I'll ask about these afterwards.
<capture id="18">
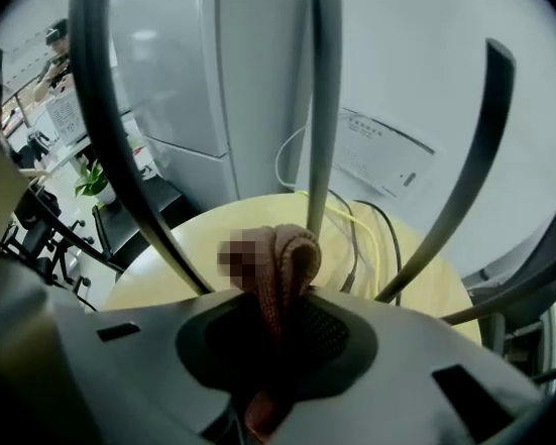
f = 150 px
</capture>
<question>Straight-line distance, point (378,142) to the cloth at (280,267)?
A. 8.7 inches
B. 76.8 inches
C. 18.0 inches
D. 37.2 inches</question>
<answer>C</answer>
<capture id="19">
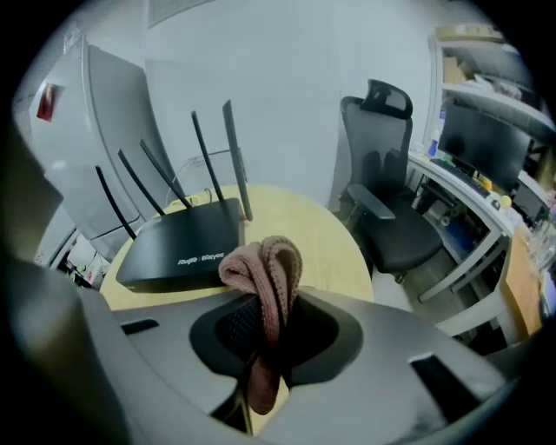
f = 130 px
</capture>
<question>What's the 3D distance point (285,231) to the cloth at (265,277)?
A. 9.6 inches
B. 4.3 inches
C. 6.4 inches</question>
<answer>C</answer>
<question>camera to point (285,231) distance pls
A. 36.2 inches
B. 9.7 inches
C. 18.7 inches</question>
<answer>B</answer>
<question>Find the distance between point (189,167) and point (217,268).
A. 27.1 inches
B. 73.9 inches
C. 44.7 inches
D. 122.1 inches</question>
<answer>A</answer>
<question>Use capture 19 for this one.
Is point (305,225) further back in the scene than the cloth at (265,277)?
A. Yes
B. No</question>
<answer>A</answer>
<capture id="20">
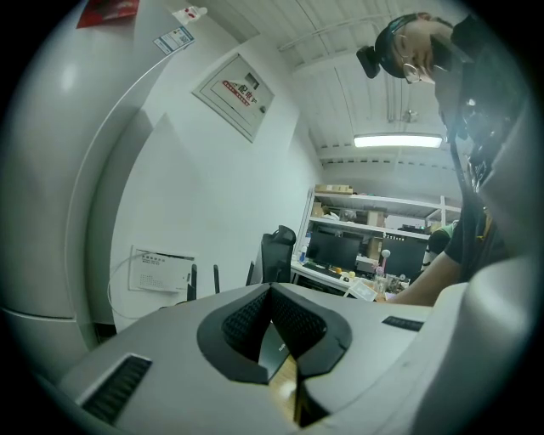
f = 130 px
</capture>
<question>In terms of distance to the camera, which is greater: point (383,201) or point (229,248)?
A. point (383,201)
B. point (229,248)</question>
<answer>A</answer>
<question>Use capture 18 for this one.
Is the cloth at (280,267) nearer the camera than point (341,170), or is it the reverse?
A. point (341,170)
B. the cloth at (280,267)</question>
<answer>B</answer>
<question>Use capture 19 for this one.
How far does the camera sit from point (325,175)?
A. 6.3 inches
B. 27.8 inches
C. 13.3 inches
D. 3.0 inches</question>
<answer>B</answer>
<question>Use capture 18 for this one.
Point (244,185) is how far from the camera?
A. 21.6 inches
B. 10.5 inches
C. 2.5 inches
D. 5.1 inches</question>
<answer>A</answer>
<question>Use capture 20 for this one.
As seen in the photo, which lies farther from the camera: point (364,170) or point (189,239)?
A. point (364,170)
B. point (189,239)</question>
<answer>A</answer>
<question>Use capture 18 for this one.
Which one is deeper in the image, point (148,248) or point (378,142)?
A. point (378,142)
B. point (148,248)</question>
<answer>A</answer>
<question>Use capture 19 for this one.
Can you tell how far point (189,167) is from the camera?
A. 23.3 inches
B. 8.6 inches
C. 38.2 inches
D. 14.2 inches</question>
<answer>A</answer>
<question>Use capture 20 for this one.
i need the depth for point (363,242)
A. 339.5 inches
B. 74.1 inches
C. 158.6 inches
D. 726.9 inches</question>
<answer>B</answer>
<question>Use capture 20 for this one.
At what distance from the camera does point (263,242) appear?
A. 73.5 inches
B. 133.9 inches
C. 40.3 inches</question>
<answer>C</answer>
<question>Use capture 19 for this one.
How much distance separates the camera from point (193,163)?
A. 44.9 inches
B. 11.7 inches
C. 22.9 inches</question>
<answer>C</answer>
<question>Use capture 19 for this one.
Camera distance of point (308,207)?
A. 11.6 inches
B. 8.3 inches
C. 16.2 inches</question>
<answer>A</answer>
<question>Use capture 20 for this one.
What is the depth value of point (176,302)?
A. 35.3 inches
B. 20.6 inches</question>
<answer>B</answer>
